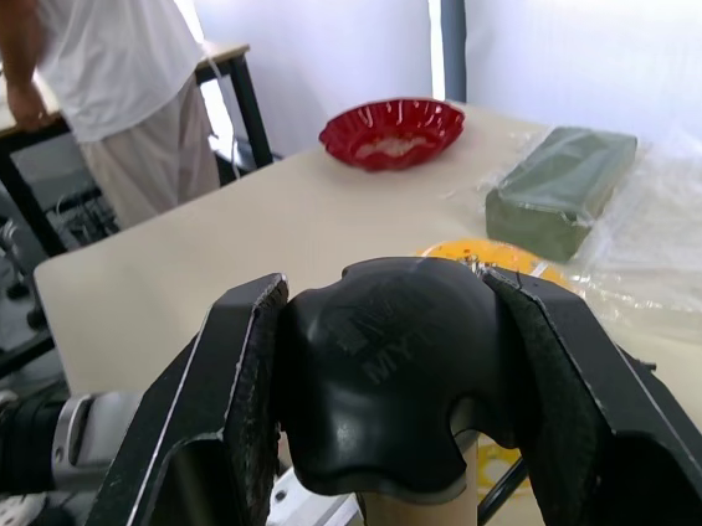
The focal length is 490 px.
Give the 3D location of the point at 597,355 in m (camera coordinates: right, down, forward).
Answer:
(0.033, 0.012, 0.065)

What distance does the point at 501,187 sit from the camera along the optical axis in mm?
581

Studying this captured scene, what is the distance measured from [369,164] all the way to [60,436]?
0.590 meters

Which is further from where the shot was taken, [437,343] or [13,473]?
[13,473]

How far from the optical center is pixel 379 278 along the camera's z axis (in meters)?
0.086

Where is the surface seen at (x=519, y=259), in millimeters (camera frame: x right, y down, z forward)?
(111, -2, 325)

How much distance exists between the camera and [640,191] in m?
0.571

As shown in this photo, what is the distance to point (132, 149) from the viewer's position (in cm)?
110.4

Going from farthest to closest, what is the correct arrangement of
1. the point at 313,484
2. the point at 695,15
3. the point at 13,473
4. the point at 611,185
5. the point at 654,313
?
the point at 695,15, the point at 611,185, the point at 654,313, the point at 13,473, the point at 313,484

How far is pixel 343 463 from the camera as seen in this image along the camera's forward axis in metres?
0.068

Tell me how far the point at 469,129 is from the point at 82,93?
0.798 metres

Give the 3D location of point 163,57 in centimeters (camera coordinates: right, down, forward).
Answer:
(-41.8, -45.8, 106.0)

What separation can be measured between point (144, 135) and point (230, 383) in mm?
1184

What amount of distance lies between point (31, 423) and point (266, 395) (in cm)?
31.3

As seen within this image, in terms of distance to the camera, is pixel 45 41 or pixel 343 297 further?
pixel 45 41

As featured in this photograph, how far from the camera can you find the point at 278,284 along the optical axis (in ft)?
0.303

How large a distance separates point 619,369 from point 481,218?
23.58 inches

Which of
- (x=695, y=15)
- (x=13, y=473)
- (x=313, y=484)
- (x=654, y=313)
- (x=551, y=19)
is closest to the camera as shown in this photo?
(x=313, y=484)

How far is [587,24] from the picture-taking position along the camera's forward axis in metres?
0.854

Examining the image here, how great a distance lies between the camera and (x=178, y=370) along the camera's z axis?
66mm

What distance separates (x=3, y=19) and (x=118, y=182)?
38.3cm

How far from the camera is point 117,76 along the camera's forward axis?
1005 millimetres

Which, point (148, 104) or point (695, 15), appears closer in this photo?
point (695, 15)
